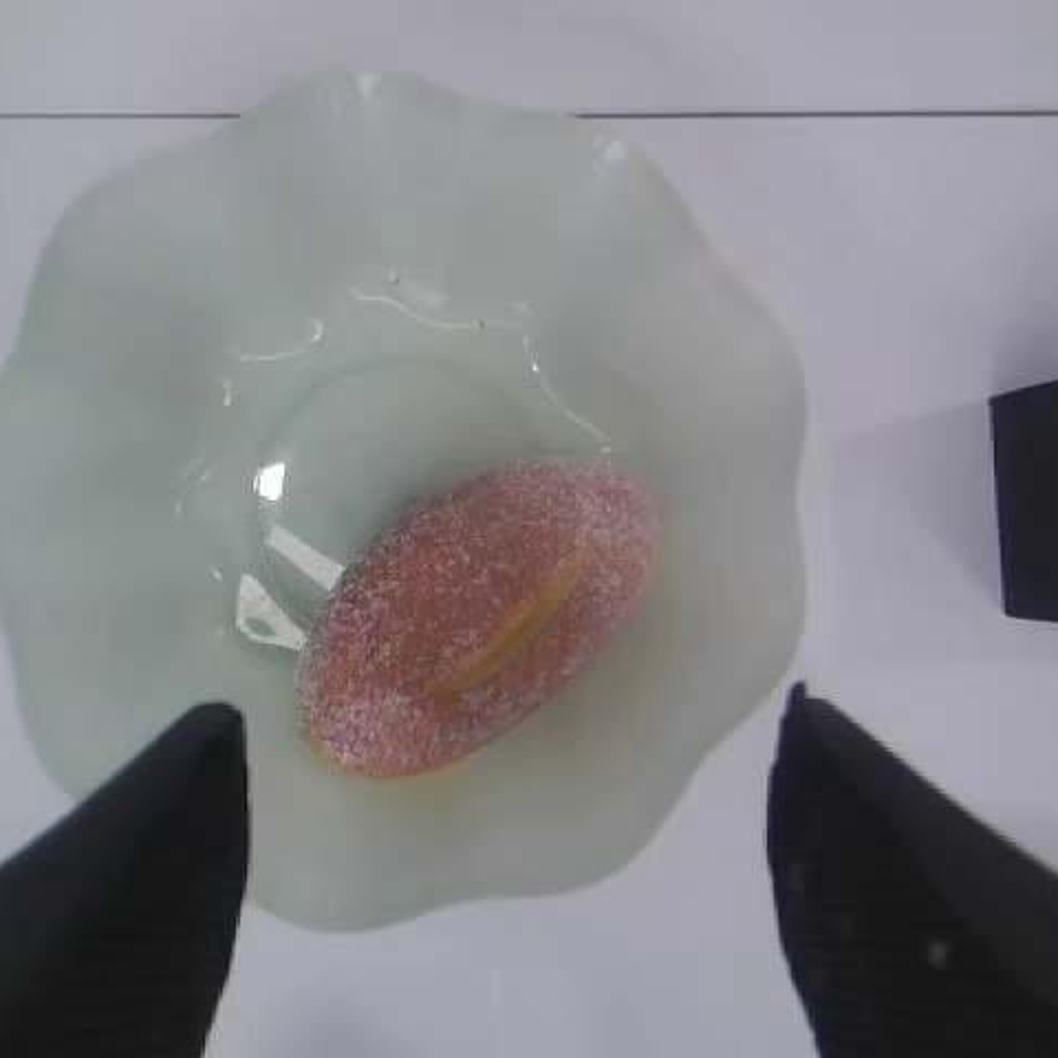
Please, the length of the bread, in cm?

~11.1 cm.

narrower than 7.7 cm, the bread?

Yep.

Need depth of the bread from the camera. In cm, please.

~27.0 cm.

